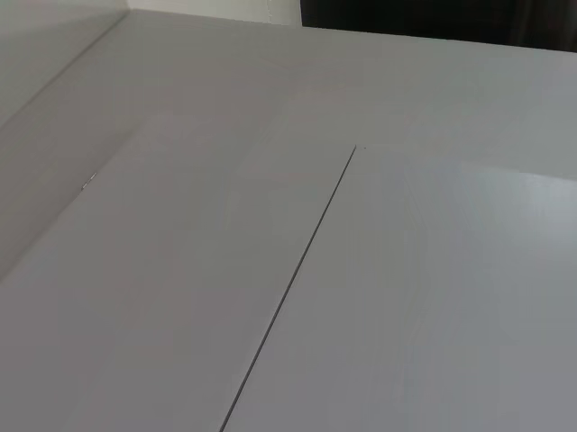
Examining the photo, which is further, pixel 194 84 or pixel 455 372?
pixel 194 84

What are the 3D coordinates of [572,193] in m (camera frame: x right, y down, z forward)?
(0.396, -0.033, 0.759)

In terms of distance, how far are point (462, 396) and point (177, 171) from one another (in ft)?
1.797

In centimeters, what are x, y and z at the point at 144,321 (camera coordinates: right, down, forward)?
(-17.2, 13.0, 69.0)

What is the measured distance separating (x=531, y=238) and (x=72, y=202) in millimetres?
671

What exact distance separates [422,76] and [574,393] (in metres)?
0.624

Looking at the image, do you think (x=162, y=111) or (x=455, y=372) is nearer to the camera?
(x=455, y=372)

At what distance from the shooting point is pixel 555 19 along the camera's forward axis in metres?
1.839

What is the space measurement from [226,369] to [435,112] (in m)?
0.561

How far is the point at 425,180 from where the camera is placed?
80.9 centimetres

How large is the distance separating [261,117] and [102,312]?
0.448 meters

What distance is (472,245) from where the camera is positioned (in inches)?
28.11

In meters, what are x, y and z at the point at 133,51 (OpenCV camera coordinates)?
(-0.327, -0.368, 1.218)

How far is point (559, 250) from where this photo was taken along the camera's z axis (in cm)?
69.4

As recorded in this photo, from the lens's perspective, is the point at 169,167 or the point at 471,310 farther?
the point at 169,167

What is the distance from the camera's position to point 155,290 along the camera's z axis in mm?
723

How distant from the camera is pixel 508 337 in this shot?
618 mm

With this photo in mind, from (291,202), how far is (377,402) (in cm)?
32.7

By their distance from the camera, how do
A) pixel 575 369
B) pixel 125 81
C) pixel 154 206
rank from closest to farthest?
pixel 575 369, pixel 154 206, pixel 125 81

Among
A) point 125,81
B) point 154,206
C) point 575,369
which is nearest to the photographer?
point 575,369

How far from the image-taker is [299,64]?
1094 mm

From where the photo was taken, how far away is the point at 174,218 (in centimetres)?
81.7

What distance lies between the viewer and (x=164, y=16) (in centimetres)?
133.3
